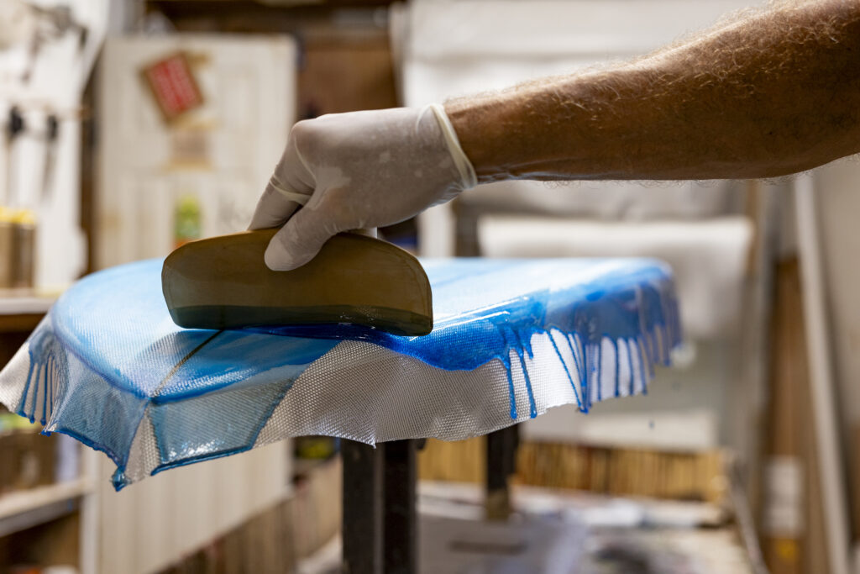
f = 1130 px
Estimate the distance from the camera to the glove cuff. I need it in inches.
30.9 inches

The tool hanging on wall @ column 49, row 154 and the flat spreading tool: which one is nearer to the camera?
the flat spreading tool

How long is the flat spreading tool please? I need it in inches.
7.6 inches

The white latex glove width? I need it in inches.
3.4 inches

